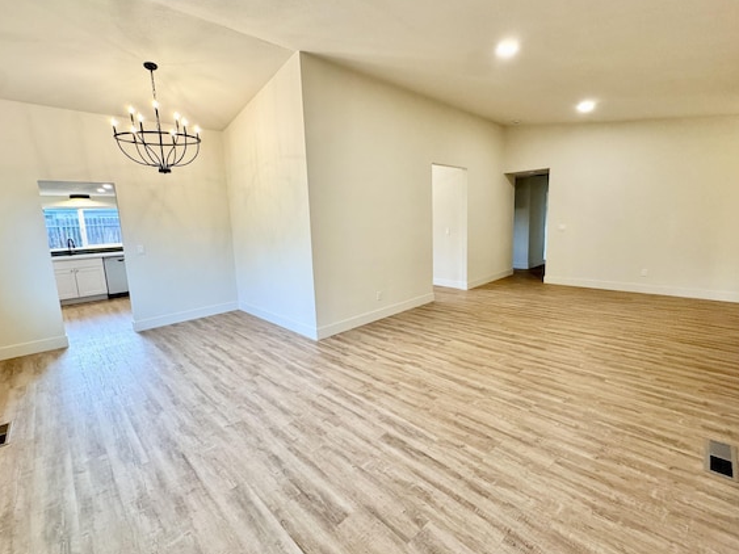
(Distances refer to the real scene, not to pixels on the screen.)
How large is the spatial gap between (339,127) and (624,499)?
13.1ft

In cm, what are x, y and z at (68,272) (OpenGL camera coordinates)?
(-546, 9, -630)

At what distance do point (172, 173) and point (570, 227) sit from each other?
6.78m

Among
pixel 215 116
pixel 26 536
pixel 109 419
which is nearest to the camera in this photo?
pixel 26 536

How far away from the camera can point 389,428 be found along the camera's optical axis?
239 cm

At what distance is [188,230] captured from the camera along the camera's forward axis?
5090 millimetres

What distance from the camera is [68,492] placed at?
1.95 m

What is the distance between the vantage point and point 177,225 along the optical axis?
498 centimetres

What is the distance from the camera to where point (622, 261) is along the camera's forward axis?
602 centimetres

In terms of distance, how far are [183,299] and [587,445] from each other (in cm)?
518

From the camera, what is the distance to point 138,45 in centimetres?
314

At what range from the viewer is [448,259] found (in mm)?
6654

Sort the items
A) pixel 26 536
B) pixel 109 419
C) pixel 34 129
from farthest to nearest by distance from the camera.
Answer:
pixel 34 129, pixel 109 419, pixel 26 536

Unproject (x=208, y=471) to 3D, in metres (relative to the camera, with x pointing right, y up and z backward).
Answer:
(-0.95, -1.15, -2.06)

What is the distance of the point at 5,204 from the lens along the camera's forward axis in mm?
3766

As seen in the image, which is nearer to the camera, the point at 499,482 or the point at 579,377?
the point at 499,482

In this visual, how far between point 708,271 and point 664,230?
2.78 feet

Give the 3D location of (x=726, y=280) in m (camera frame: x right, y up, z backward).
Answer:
(5.46, -0.04, -5.20)

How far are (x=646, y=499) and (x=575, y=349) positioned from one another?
203 centimetres

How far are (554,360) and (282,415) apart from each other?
257cm

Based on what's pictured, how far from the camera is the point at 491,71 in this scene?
147 inches

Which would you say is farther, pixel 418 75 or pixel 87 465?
pixel 418 75
